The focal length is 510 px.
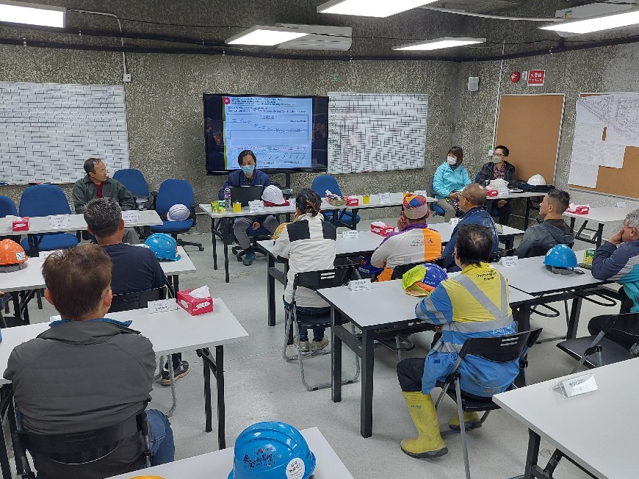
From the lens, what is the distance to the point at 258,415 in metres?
3.24

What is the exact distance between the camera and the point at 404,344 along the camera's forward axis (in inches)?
165

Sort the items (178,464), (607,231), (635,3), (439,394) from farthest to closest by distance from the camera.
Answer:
(607,231) → (635,3) → (439,394) → (178,464)

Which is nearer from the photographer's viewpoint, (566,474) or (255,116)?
(566,474)

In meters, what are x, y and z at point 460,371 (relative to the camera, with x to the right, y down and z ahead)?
(0.72, 0.67, 2.58)

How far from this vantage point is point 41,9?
4.44 metres

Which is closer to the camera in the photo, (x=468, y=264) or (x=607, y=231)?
(x=468, y=264)

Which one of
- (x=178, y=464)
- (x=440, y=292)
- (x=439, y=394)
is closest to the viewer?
(x=178, y=464)

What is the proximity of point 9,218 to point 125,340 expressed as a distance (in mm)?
4436

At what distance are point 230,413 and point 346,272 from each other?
1.24 meters

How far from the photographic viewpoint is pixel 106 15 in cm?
682

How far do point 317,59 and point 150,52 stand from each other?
8.38 feet

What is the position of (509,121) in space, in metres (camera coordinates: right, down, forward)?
(3.11, -1.93, 8.46)

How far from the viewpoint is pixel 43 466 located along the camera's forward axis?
5.61 feet

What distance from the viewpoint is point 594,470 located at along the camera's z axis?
5.36 feet

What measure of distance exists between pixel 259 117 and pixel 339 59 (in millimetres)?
1751

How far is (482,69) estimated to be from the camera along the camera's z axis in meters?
8.87

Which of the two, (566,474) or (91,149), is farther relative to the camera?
(91,149)

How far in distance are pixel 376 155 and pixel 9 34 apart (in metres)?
5.54

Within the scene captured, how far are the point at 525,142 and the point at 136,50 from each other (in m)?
5.96

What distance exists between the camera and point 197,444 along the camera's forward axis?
2.97 metres

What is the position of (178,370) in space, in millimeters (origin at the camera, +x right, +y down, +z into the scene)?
(-1028, 960, 3725)

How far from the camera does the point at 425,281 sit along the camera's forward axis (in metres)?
3.20
